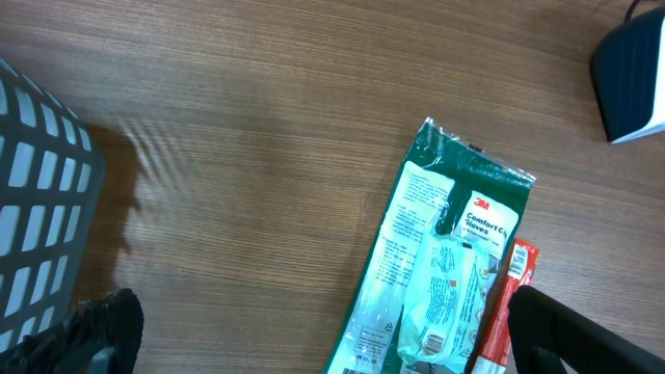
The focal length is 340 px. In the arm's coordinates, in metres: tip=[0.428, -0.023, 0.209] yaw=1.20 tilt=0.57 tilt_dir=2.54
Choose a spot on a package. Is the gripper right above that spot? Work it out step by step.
Package: pixel (458, 188)
Going straight down, the gripper lands at: (297, 247)
Gap right in the picture ≈ 0.154 m
Gap up in the picture ≈ 0.058 m
Picture right, in the arm's axes = (cos(yaw), sin(yaw)) = (cos(1.20), sin(1.20)) = (0.362, 0.932)
Picture up, in the arm's axes = (-sin(yaw), cos(yaw)) = (-0.932, 0.362)
Move = gap right · picture right + gap up · picture up = 0.154 · (0.362, 0.932) + 0.058 · (-0.932, 0.362) = (0.002, 0.165) m
Goal = tip + move = (0.428, -0.023) + (0.002, 0.165) = (0.430, 0.142) m
Length of the move = √(0.002² + 0.165²) = 0.165 m
Lined up (within 0.02 m)? 0.165 ≥ 0.02, so no
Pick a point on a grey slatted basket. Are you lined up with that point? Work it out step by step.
Grey slatted basket: pixel (52, 157)
Going straight down, the gripper lands at: (297, 247)
Gap right in the picture ≈ -0.155 m
Gap up in the picture ≈ 0.061 m
Picture right, in the arm's axes = (cos(yaw), sin(yaw)) = (cos(1.20), sin(1.20)) = (0.362, 0.932)
Picture up, in the arm's axes = (-sin(yaw), cos(yaw)) = (-0.932, 0.362)
Move = gap right · picture right + gap up · picture up = -0.155 · (0.362, 0.932) + 0.061 · (-0.932, 0.362) = (-0.113, -0.122) m
Goal = tip + move = (0.428, -0.023) + (-0.113, -0.122) = (0.315, -0.145) m
Length of the move = √((-0.113)² + (-0.122)²) = 0.166 m
Lined up (within 0.02 m)? 0.166 ≥ 0.02, so no
